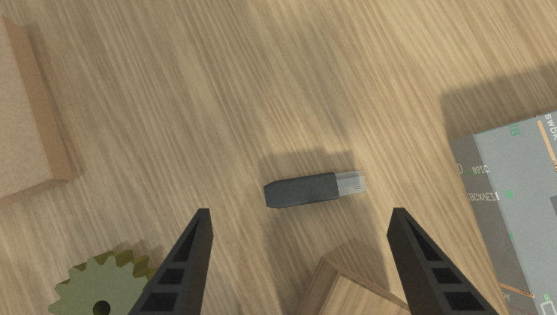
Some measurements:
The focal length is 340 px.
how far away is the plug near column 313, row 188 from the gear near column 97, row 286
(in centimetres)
10.9

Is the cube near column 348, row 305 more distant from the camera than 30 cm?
nope

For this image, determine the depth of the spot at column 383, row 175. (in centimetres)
18.8

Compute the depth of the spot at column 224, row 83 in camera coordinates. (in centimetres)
18.9

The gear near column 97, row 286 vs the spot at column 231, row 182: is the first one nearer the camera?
yep

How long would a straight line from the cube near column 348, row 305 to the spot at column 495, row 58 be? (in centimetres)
16.5

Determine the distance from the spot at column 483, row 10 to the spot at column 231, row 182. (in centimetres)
18.0

